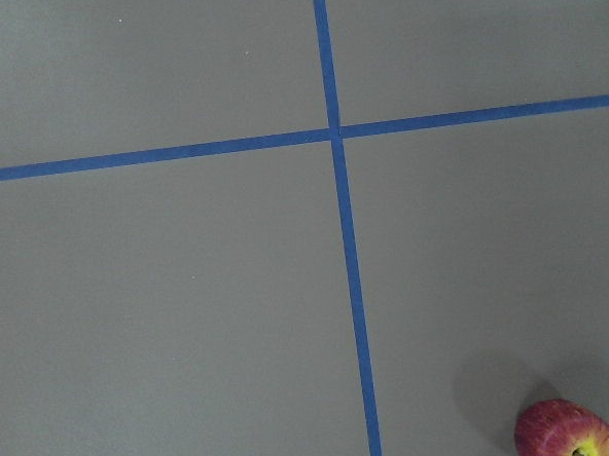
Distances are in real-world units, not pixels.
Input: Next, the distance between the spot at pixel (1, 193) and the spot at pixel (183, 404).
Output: around 23.0 cm
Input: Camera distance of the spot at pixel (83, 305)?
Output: around 39.7 cm
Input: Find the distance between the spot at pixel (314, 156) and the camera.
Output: around 39.6 cm
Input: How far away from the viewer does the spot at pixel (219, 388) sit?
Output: around 39.9 cm
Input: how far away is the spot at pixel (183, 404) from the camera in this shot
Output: around 39.9 cm
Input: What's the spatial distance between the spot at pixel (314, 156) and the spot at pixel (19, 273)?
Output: around 26.2 cm
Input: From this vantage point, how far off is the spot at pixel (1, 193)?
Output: around 39.5 cm
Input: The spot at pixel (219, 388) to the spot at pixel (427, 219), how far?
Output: around 22.4 cm
